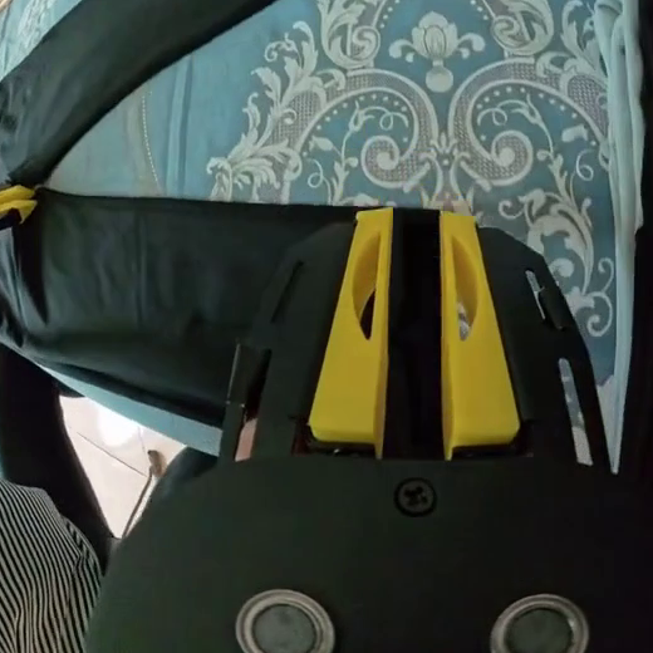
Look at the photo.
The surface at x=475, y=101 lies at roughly 19 centimetres from the camera.
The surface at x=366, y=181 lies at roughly 23 centimetres from the camera.
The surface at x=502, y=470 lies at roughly 5 centimetres from the camera.
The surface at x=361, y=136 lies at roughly 23 centimetres from the camera.
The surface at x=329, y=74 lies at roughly 23 centimetres from the camera.
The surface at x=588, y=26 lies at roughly 14 centimetres from the camera.
